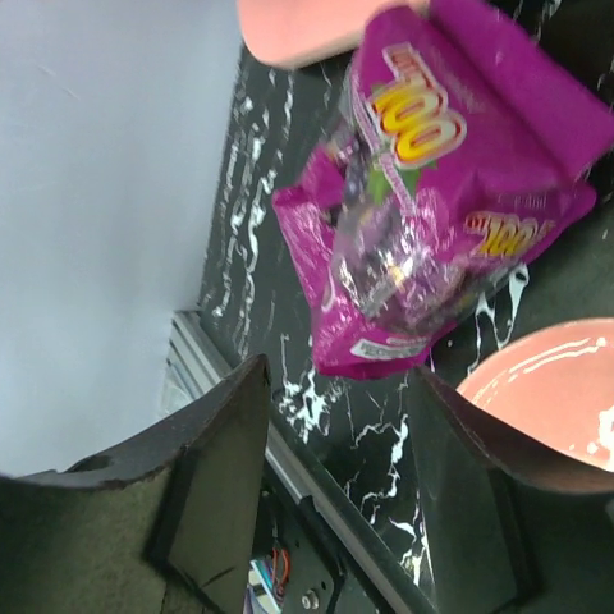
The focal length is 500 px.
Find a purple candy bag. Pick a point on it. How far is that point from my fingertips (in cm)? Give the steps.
Where the fingertips would meet: at (332, 377), depth ≈ 14.9 cm
Purple candy bag: at (443, 182), depth ≈ 19.1 cm
Forward = object depth - fingertip depth = 19.1 - 14.9 = 4.2 cm
Right of the fingertips ≈ 4.2 cm
Down from the fingertips ≈ -6.9 cm
Distance = √(forward² + right² + down²) = √(4.2² + 4.2² + (-6.9)²) = 9.1 cm
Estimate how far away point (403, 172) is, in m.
0.204
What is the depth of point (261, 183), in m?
0.453
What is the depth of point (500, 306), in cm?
25.3
